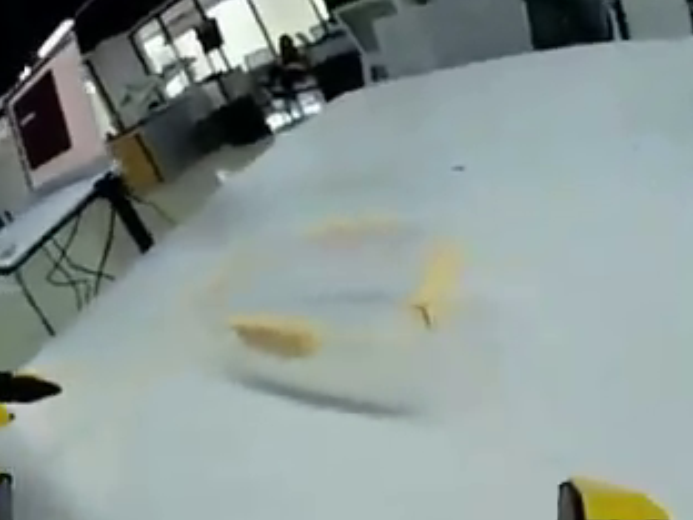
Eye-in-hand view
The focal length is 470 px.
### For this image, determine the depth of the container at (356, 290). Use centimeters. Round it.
42 cm

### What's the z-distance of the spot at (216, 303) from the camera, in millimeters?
498 mm

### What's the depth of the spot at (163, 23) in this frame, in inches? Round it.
205 in

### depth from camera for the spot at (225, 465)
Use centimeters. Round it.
29 cm

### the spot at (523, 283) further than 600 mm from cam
no

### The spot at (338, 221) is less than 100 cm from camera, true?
yes

